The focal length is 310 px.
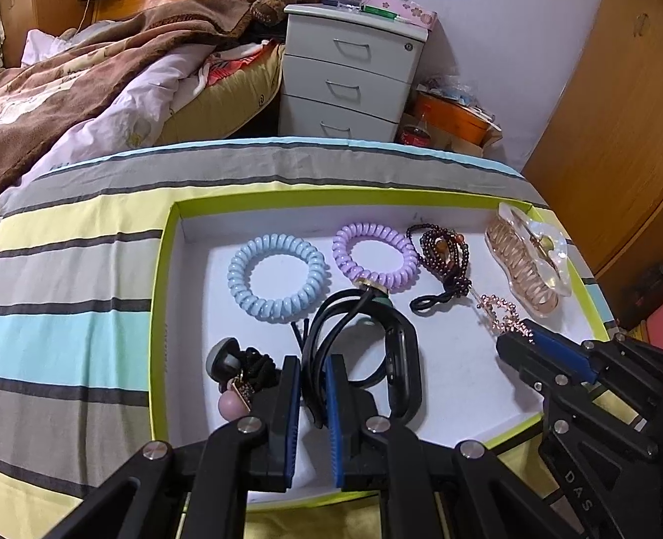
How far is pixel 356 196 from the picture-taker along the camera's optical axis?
184 mm

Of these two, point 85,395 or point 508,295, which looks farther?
point 508,295

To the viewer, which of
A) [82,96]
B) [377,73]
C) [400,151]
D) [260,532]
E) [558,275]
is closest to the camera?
[260,532]

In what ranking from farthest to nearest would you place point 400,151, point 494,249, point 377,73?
point 377,73, point 400,151, point 494,249

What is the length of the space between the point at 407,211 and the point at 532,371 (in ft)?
0.42

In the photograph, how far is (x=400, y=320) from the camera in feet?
0.48

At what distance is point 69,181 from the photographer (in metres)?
0.19

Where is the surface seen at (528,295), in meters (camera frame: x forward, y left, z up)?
(0.186, -0.141, -0.016)

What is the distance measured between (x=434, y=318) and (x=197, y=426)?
0.14 meters

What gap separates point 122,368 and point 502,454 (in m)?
0.21

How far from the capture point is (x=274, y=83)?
809 millimetres

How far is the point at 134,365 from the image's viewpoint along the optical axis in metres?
0.12

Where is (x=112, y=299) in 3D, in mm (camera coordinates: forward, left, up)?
(141, 123, -16)

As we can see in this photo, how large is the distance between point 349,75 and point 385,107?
5.70 inches

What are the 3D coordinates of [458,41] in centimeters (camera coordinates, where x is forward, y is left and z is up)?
(90.1, -52.2, 91.3)

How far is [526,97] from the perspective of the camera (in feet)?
3.16

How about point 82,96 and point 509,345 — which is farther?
point 82,96

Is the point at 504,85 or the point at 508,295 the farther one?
the point at 504,85

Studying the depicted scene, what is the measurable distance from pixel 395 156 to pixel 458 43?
3.657 ft

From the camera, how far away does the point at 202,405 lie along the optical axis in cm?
12.0

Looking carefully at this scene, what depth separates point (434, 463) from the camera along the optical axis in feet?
0.22

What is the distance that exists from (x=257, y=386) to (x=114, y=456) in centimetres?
8.2

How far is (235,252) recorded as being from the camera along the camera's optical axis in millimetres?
175
